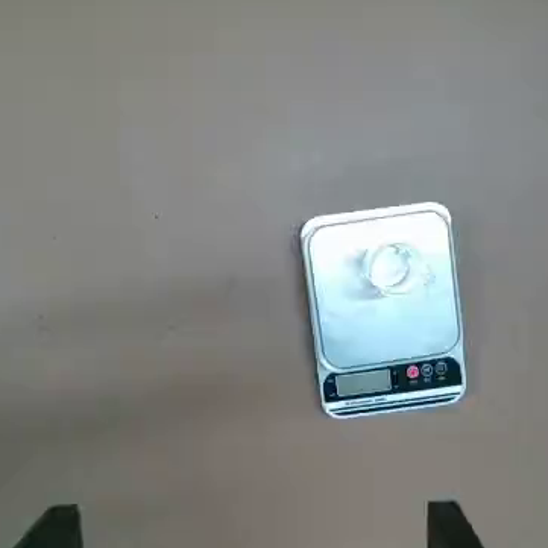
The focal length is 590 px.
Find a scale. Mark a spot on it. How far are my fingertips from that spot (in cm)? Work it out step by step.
Where the fingertips would meet: pixel (259, 506), depth ≈ 15.6 cm
Scale: pixel (383, 286), depth ≈ 56.0 cm
Forward = object depth − fingertip depth = 56.0 − 15.6 = 40.4 cm
Right of the fingertips ≈ 9.5 cm
Down from the fingertips ≈ -6.8 cm
Distance = √(forward² + right² + down²) = √(40.4² + 9.5² + (-6.8)²) = 42.1 cm
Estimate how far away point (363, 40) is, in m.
0.57
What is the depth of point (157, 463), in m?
0.61
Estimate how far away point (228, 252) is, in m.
0.59
